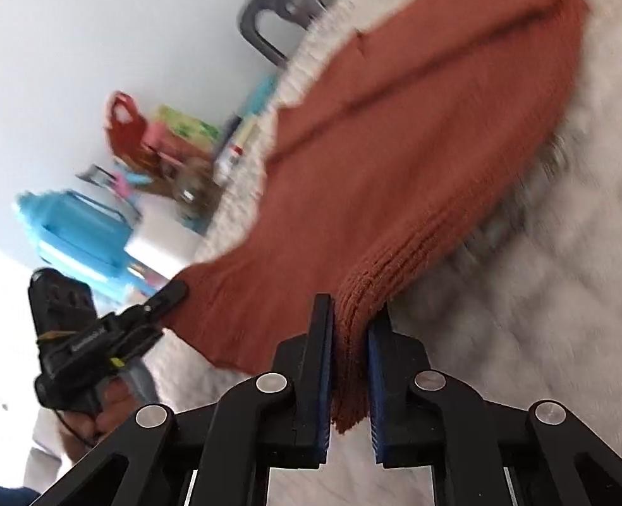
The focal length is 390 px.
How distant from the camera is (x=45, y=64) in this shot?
0.78 m

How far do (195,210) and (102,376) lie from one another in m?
0.49

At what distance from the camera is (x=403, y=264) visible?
0.361 feet

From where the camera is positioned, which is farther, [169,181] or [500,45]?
[169,181]

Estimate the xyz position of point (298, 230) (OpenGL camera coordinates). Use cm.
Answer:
(-0.8, 1.5, -25.7)

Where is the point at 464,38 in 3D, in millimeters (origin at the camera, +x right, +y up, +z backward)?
(86, 121, -184)

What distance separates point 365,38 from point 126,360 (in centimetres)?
35.8

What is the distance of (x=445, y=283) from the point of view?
148mm

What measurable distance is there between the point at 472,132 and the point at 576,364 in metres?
0.11

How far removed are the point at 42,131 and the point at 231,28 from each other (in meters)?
0.67

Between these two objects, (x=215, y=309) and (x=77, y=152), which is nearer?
(x=215, y=309)

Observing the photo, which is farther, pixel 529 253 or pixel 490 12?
pixel 490 12

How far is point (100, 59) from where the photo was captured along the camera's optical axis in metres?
0.87

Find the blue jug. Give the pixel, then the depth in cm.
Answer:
(74, 226), 60.4 cm

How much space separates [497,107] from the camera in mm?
147

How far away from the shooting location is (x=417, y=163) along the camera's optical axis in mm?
179

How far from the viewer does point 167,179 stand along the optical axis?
0.83 m

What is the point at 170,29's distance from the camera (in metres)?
0.98
